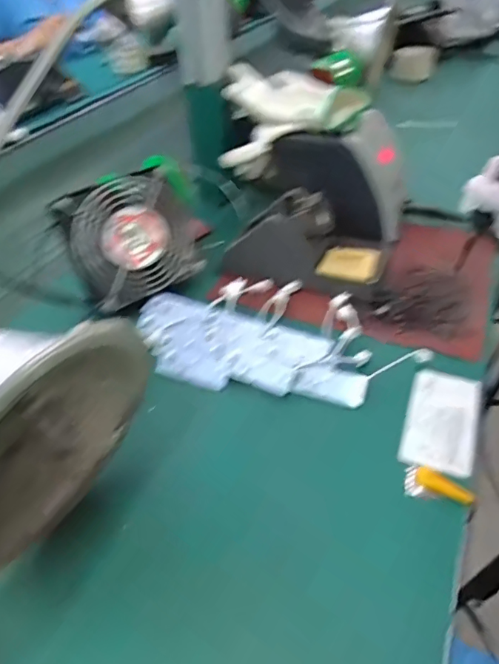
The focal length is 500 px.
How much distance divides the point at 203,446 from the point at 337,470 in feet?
0.375

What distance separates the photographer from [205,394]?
17.40 inches

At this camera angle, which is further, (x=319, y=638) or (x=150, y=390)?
(x=150, y=390)

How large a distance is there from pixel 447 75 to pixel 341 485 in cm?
112.9

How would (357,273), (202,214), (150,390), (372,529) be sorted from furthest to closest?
1. (202,214)
2. (357,273)
3. (150,390)
4. (372,529)

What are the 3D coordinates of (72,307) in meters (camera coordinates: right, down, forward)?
(-0.167, -0.023, 0.476)

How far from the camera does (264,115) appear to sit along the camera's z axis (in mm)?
573

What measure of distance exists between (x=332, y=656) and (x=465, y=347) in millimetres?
283

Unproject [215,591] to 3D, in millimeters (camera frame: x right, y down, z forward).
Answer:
(-26, 199, 388)

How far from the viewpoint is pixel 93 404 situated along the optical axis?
0.366 meters

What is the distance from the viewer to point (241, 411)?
43.8 cm

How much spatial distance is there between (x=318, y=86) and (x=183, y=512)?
0.483 metres

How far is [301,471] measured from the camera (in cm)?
42.5

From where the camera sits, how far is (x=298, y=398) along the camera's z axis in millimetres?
435

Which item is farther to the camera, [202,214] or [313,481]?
[202,214]

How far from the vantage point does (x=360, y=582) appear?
15.60 inches

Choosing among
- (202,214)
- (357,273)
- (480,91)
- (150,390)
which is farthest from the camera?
(480,91)

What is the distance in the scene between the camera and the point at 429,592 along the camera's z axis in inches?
15.15

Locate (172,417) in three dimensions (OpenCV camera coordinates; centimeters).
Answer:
(-6.7, 7.4, 43.6)

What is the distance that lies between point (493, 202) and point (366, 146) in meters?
0.174

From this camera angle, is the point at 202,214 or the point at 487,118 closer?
the point at 202,214

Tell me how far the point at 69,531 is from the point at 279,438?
0.583 feet

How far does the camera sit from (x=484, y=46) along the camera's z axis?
4.046 ft
